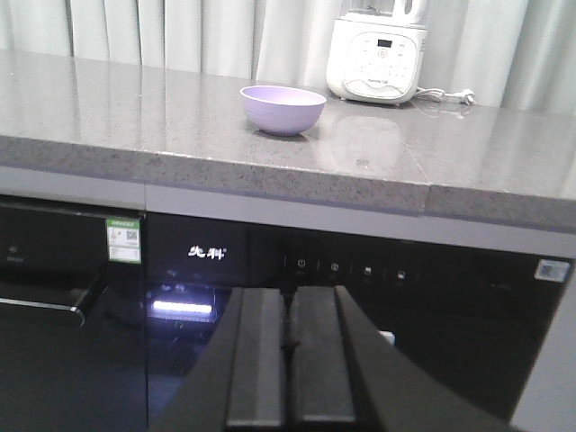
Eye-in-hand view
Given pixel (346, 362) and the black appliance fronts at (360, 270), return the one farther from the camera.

The black appliance fronts at (360, 270).

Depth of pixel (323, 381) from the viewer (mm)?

84 mm.

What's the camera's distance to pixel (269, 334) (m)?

0.097 m.

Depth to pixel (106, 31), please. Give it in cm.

113.4 cm.

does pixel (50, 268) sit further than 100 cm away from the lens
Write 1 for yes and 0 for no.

0

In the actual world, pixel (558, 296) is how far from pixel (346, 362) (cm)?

67.5 cm.

